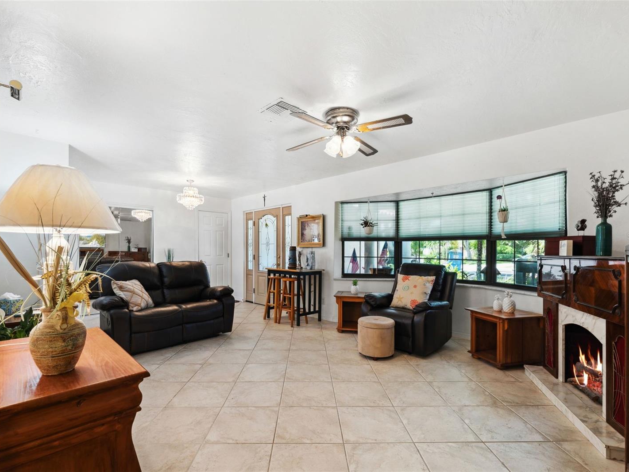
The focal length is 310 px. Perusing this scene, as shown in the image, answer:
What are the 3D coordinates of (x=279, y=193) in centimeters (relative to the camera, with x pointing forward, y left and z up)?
(627, 70, 86)

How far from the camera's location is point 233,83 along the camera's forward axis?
225 centimetres

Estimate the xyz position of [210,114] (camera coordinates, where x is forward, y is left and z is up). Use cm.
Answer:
(279, 94, 109)

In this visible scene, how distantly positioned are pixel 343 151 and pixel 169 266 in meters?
3.19

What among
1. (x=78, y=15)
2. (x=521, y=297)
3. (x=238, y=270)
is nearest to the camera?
(x=78, y=15)

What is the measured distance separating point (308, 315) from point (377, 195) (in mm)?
2426

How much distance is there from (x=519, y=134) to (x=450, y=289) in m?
1.93

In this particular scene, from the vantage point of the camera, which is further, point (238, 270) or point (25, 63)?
point (238, 270)

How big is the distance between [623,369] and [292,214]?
484 centimetres

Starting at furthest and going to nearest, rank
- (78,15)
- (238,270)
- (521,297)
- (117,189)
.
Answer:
(238,270)
(117,189)
(521,297)
(78,15)

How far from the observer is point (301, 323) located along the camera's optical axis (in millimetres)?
5115

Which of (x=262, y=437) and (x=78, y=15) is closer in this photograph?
(x=78, y=15)

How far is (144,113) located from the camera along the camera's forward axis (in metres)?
2.77

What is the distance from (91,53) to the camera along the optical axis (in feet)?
6.19

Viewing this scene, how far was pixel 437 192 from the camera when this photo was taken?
4.43m

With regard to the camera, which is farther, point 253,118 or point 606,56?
point 253,118

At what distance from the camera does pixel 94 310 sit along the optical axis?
514 cm

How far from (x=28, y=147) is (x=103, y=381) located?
343cm

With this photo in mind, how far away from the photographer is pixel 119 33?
5.63 ft

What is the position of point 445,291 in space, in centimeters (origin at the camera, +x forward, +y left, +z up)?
(399, -168, -71)

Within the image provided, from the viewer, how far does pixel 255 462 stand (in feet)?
5.90

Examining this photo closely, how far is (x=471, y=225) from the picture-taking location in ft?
14.1

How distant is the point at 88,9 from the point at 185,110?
3.80 feet
